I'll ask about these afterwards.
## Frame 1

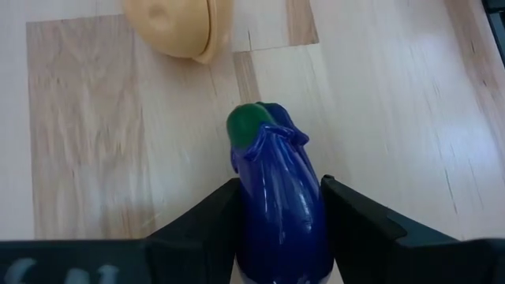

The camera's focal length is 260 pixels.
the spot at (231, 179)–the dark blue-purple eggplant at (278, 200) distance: 1.2 in
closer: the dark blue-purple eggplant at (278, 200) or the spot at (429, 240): The spot at (429, 240)
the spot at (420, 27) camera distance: 5.0 in
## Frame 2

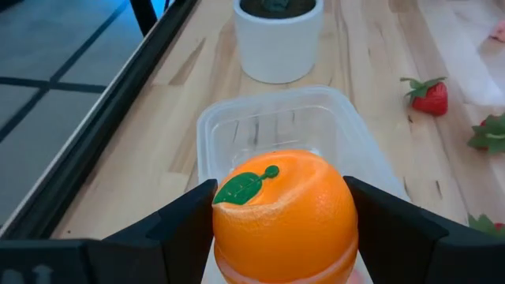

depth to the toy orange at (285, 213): 2.9 in
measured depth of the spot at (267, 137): 9.9 in
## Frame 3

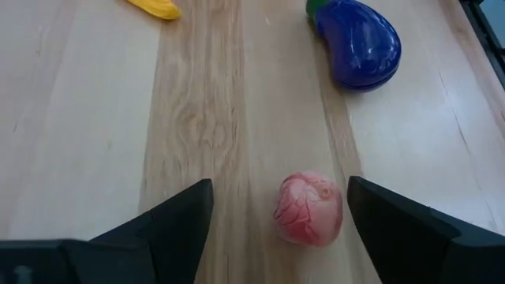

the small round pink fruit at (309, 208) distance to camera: 3.9 in
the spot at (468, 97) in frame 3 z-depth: 6.7 in
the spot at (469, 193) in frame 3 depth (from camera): 5.5 in
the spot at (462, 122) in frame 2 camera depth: 9.9 in
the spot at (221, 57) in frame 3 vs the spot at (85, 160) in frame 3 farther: The spot at (221, 57) in frame 3
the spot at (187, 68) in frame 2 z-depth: 12.6 in
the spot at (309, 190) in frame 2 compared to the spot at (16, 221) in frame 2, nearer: The spot at (309, 190) in frame 2
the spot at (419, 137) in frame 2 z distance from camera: 9.6 in
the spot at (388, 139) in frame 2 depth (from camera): 9.6 in
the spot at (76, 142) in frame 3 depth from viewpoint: 4.3 in
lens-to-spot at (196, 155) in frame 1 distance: 4.3 in
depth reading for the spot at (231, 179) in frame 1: 4.1 in
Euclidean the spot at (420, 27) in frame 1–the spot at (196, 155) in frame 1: 5.0 in
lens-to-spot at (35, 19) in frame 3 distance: 5.0 in
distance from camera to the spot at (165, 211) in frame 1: 4.1 in
